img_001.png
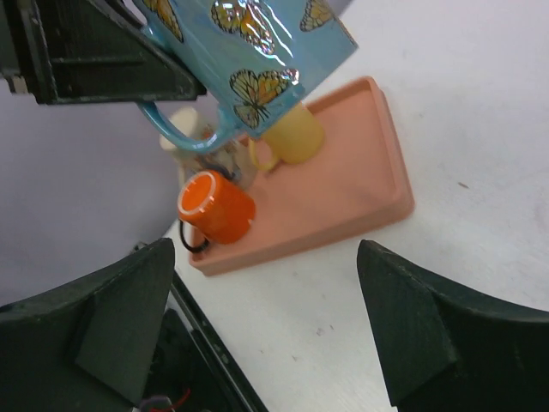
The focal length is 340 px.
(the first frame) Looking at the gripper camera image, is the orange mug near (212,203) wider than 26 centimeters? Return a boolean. False
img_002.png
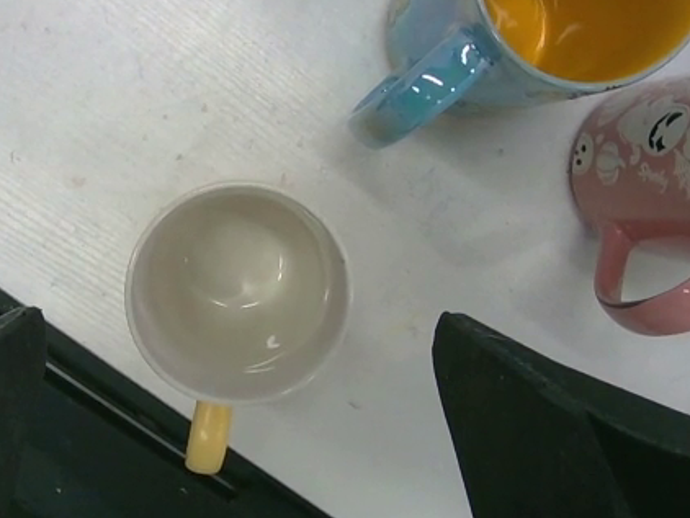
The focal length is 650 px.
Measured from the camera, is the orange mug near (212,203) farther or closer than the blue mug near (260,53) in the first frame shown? farther
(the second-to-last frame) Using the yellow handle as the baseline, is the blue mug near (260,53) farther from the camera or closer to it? closer
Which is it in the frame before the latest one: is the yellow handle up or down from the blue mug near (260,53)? down
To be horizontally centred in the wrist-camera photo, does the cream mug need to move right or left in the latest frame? right
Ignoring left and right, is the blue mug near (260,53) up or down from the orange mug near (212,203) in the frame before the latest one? up
